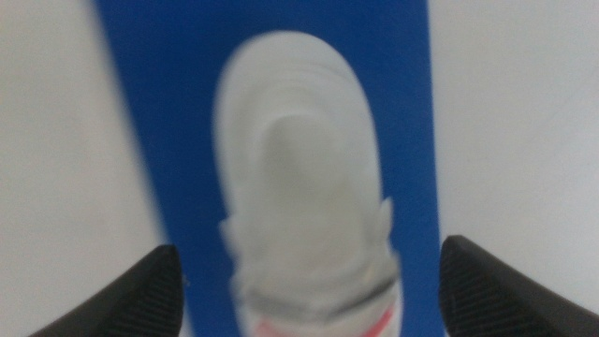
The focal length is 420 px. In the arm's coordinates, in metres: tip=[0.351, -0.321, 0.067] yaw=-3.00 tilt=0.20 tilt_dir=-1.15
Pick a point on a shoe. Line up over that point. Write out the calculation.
Shoe: at (299, 187)
Going straight down, the gripper lands at: (319, 227)
Gap right in the picture ≈ -0.007 m
Gap up in the picture ≈ 0.015 m
Picture right, in the arm's axes = (cos(yaw), sin(yaw)) = (cos(-3.00), sin(-3.00)) = (-0.990, -0.141)
Picture up, in the arm's axes = (-sin(yaw), cos(yaw)) = (0.141, -0.990)
Move = gap right × picture right + gap up × picture up = -0.007 × (-0.990, -0.141) + 0.015 × (0.141, -0.990) = (0.009, -0.014) m
Target = tip + move = (0.351, -0.321) + (0.009, -0.014) = (0.360, -0.335) m
Length of the move = √(0.009² + (-0.014)²) = 0.017 m
Lined up before the move (within 0.02 m)? 0.017 < 0.02, so yes
